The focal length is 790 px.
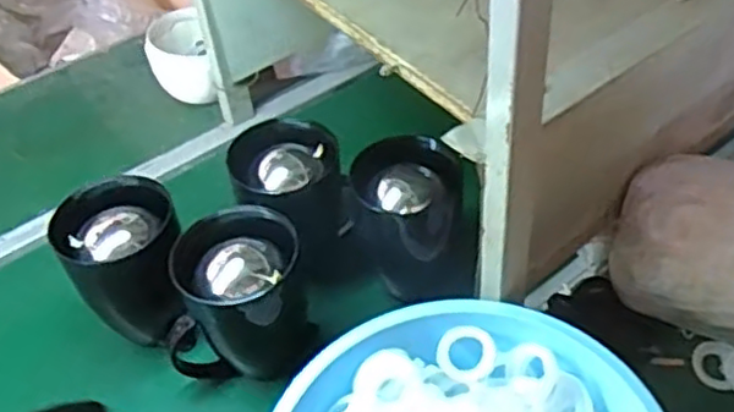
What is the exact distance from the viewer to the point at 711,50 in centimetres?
88.8

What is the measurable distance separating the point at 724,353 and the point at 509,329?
29.1cm

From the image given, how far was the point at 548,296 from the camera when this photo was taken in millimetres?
971

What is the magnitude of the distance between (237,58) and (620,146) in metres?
0.60

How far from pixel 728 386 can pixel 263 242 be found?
547mm

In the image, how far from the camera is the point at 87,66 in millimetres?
1379

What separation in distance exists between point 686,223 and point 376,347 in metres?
0.38

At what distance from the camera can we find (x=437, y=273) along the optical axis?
96.8 cm

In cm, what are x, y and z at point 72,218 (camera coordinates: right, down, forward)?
(-32.4, 1.3, 90.5)

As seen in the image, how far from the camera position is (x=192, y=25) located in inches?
50.71

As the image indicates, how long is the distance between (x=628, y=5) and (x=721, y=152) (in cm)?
39.1

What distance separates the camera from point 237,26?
3.791 feet

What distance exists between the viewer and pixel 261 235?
2.817ft

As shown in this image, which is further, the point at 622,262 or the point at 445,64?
the point at 622,262

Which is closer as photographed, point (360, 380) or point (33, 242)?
point (360, 380)

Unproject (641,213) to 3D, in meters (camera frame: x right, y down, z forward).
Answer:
(0.322, 0.009, 0.906)

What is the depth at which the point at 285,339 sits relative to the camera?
3.070 ft

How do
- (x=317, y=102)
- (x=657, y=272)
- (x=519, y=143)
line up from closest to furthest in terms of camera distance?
(x=519, y=143) < (x=657, y=272) < (x=317, y=102)

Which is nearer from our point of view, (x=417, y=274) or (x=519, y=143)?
(x=519, y=143)

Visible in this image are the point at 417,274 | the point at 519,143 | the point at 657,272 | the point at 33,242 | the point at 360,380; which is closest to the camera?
the point at 519,143

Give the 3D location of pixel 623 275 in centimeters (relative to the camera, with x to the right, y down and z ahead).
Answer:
(30.7, 8.4, 93.3)

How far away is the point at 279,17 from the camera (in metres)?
1.19

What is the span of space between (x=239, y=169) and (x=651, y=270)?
1.607ft
